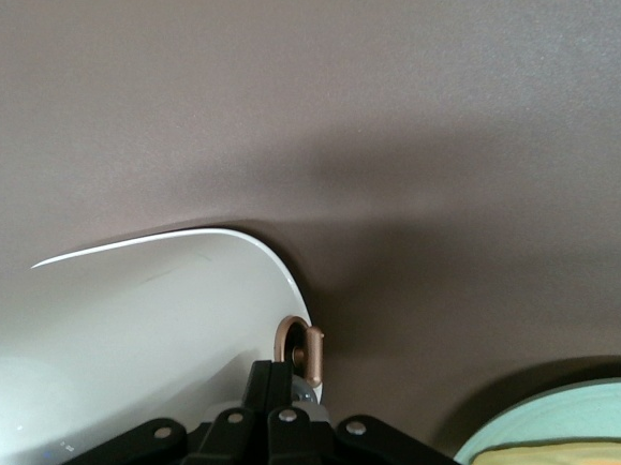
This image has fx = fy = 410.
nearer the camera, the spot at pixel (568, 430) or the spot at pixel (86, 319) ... The spot at pixel (86, 319)
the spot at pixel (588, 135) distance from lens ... 18 centimetres
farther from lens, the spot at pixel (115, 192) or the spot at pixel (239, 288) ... The spot at pixel (115, 192)
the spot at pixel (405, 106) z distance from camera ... 20 centimetres
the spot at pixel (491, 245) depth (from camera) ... 20 centimetres
